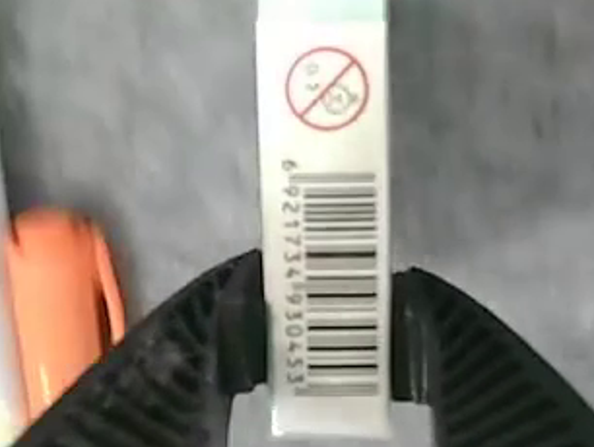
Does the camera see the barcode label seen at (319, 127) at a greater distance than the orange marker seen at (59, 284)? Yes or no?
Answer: No
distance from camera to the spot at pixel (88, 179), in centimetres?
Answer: 14.3 centimetres
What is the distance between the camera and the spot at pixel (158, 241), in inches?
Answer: 5.8 inches
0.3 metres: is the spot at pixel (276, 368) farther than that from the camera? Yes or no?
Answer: No
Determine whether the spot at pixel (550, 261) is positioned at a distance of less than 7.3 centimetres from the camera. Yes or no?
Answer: No
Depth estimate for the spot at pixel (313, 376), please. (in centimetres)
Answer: 12.2 centimetres
